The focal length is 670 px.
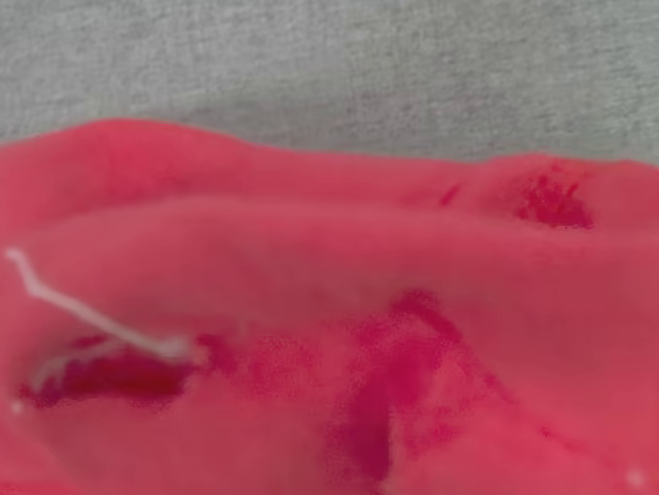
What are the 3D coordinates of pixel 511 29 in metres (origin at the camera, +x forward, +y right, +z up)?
(0.156, 0.044, 0.052)

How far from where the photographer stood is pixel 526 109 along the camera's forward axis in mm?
152

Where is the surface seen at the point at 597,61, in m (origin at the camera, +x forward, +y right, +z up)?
(0.150, 0.063, 0.043)

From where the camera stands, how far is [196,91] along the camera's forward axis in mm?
171

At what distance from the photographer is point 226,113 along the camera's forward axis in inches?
6.62

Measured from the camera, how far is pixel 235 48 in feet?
0.559

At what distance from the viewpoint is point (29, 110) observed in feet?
0.592

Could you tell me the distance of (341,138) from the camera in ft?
0.527

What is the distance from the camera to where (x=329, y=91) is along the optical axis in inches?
6.43

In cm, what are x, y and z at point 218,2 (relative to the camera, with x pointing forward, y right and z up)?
(17.4, -2.6, 6.0)

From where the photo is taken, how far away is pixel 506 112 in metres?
0.153

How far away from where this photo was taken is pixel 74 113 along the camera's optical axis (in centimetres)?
17.7
